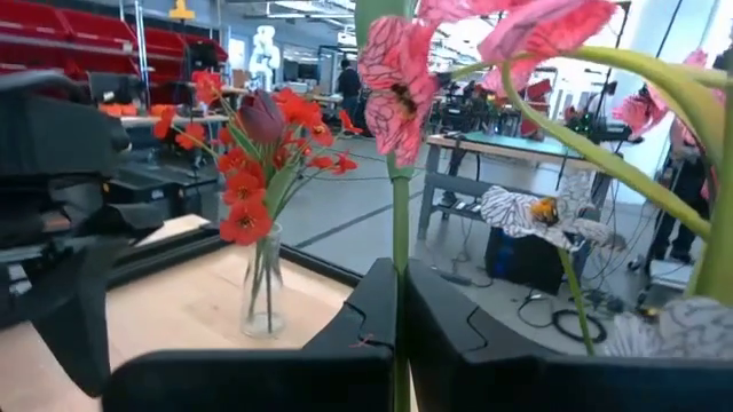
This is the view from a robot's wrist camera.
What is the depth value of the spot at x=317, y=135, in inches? Somewhere near 15.3 inches.
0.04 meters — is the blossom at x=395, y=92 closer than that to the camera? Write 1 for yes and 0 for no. 0
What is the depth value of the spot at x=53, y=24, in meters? The depth is 3.049 meters.
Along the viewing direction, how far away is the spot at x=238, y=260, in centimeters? It's about 65.3 centimeters away.
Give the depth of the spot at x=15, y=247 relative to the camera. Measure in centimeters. Approximately 17.4 centimeters.
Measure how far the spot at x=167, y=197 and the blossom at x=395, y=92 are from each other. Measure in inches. The distance is about 86.7 inches.
